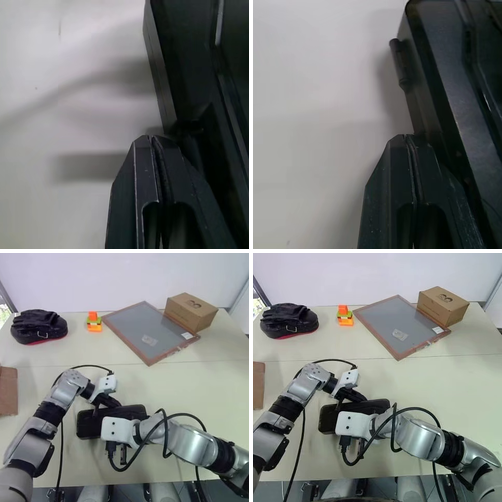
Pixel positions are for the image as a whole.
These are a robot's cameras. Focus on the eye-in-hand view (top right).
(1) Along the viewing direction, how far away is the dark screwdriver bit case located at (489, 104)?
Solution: 78 millimetres.
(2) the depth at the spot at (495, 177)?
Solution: 67 millimetres.
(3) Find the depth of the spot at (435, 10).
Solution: 98 millimetres.
